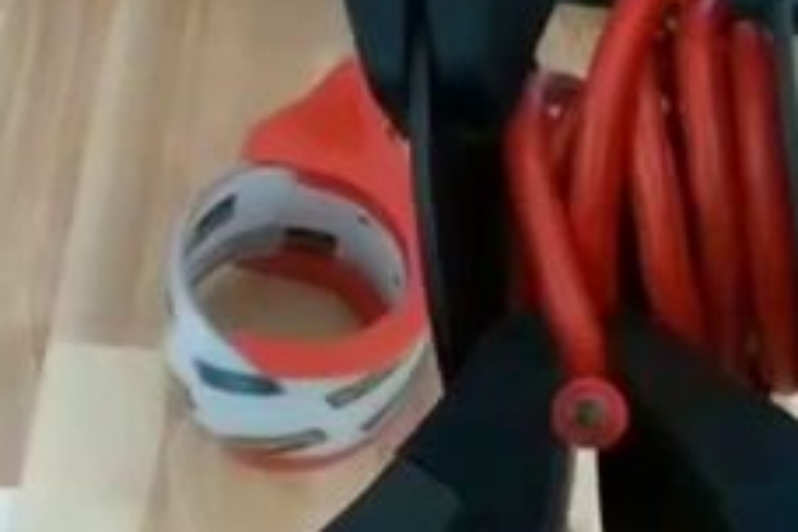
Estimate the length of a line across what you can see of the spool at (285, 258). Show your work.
True span ≈ 11.3 cm
Edge pixels: (268, 116), (311, 463)
Span in pixels = sqrt((311 - 268)^2 + (463 - 116)^2) = 350 px
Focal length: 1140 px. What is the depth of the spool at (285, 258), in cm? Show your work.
Distance from the camera = focal length * true span / span in pixels = 1140 * 11.3 / 350 = 36.8 cm
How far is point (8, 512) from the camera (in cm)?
32.5
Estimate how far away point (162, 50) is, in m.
0.475
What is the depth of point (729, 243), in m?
0.104
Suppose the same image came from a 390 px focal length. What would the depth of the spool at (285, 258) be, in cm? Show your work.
Distance from the camera = focal length * true span / span in pixels = 390 * 11.3 / 350 = 12.6 cm
